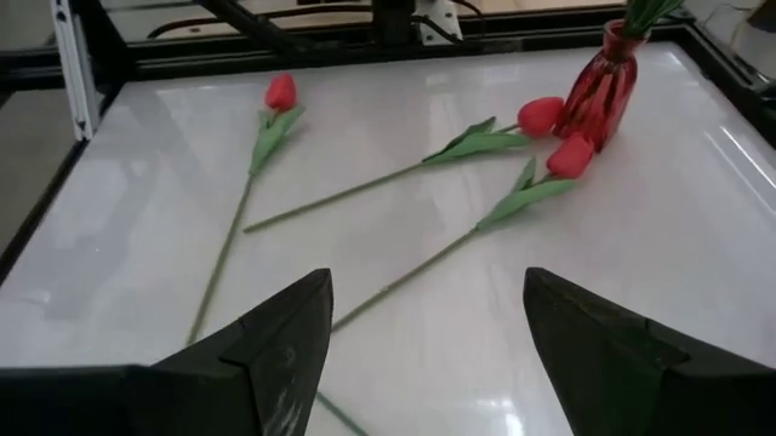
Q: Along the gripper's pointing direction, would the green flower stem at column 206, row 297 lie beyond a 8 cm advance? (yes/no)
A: Yes
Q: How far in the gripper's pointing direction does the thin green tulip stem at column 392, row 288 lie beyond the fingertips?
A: 18 cm
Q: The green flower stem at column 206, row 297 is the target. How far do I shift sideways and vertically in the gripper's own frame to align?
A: Left: 16 cm, then down: 11 cm
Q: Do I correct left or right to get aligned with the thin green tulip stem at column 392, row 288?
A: Left
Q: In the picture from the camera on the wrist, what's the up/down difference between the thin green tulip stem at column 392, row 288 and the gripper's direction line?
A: Down: 11 cm
